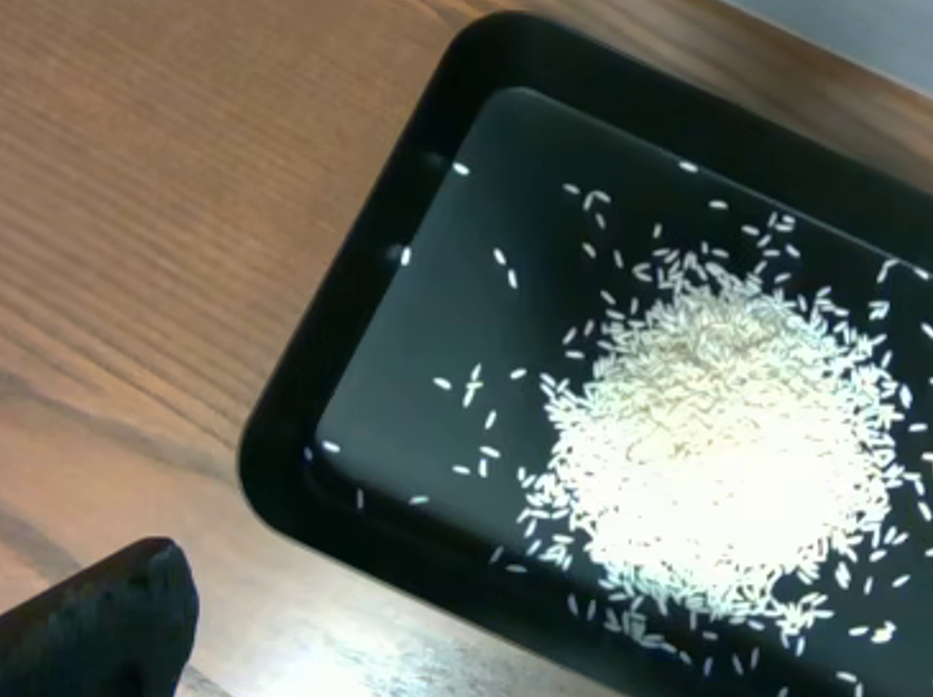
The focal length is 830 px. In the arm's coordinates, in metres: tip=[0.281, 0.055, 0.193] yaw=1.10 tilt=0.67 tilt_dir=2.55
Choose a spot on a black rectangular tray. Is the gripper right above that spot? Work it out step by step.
Black rectangular tray: at (548, 113)
Going straight down, the gripper lands at: (527, 500)
Gap right in the image ≈ 0.004 m
Gap up in the image ≈ 0.144 m
Image right, in the arm's axes = (cos(yaw), sin(yaw)) = (cos(1.10), sin(1.10)) = (0.454, 0.891)
Image up, in the arm's axes = (-sin(yaw), cos(yaw)) = (-0.891, 0.454)
Move = gap right · image right + gap up · image up = 0.004 · (0.454, 0.891) + 0.144 · (-0.891, 0.454) = (-0.126, 0.069) m
New position = tip + move = (0.281, 0.055) + (-0.126, 0.069) = (0.155, 0.124) m
Length of the move = √((-0.126)² + 0.069²) = 0.144 m
Lined up (within 0.02 m)? 0.144 ≥ 0.02, so no
